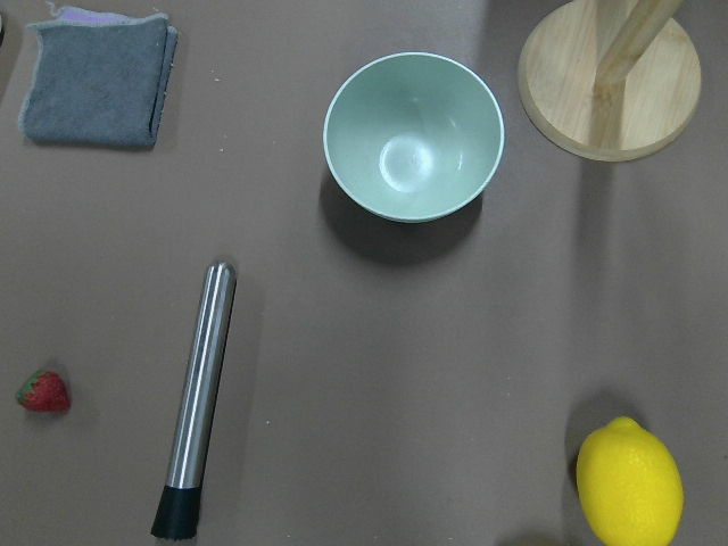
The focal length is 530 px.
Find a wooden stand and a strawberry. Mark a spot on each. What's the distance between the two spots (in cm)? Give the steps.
Wooden stand: pixel (610, 67), depth ≈ 41.8 cm
Strawberry: pixel (43, 393), depth ≈ 40.1 cm
Offset in the image plane ≈ 51.0 cm
Depth offset = 41.8 − 40.1 = 1.7 cm
Total distance = √(offset in the image plane² + depth offset²) = √(51.0² + 1.7²) = 51.0 cm
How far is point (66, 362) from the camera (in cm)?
43.1
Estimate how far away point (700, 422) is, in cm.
39.1
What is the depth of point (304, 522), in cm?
39.4
